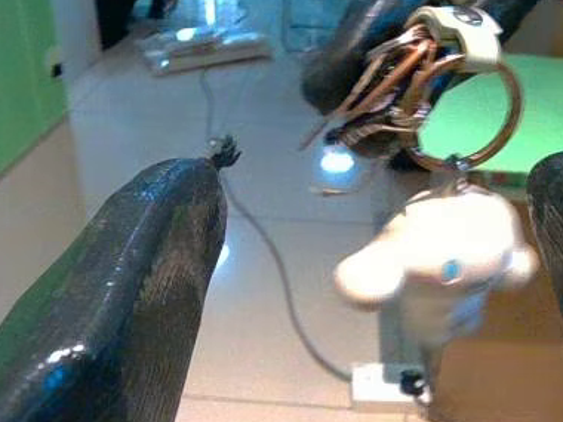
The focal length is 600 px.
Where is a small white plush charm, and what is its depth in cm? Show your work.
Position in the image: (452, 248)
Edges: (400, 303), (510, 203)
Span in pixels = √((510 − 400)² + (303 − 203)²) = 149 px
True span ≈ 3.6 cm
Distance = focal length × true span ÷ span in pixels = 600 × 3.6 ÷ 149 = 14.5 cm
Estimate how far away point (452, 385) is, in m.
0.979
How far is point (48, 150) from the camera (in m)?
0.807
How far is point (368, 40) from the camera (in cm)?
13.5
